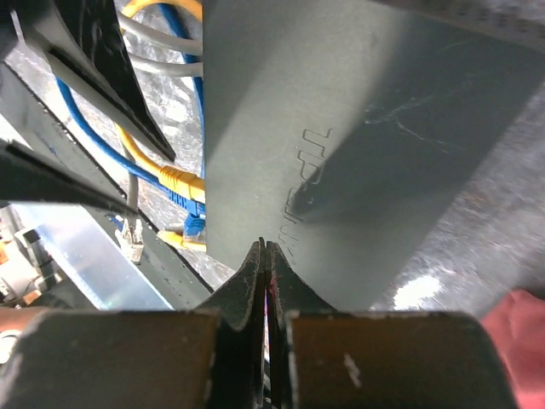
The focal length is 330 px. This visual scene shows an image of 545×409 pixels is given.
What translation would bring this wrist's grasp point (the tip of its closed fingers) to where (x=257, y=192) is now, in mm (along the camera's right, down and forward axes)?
(-4, -27, 7)

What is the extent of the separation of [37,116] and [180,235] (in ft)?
0.774

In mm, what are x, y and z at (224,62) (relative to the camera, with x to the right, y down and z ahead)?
(-17, -51, 119)

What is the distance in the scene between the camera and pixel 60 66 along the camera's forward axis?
124 millimetres

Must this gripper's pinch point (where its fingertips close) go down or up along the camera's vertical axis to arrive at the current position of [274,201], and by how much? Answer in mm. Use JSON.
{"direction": "up", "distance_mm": 23}

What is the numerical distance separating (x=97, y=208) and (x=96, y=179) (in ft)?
0.840

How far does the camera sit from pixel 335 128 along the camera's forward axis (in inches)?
4.56

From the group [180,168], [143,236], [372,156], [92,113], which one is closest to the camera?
[372,156]

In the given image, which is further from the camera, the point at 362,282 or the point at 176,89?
the point at 176,89

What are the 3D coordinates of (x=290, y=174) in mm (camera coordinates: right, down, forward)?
(8, -13, 140)

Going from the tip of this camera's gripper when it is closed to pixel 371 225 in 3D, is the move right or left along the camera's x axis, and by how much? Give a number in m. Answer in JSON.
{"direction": "right", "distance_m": 0.043}

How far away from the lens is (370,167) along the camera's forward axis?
4.65 inches

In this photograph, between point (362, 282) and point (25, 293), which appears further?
point (25, 293)

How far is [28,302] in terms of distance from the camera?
89.1 centimetres

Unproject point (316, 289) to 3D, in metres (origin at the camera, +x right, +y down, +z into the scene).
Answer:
(0.025, 0.046, 0.181)

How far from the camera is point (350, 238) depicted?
0.477 feet

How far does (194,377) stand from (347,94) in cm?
9.7

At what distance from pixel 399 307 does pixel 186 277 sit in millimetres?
231

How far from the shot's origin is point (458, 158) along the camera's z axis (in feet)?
0.330

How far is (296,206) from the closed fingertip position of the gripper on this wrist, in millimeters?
24

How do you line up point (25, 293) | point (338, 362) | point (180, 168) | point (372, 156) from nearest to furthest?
point (338, 362) < point (372, 156) < point (180, 168) < point (25, 293)

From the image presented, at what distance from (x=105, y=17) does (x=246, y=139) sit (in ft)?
0.208

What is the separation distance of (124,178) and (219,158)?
211mm

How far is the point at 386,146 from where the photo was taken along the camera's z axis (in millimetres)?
110

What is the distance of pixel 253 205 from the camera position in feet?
0.533

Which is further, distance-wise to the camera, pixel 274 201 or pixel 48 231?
pixel 48 231

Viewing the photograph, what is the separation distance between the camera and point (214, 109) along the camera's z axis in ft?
0.441
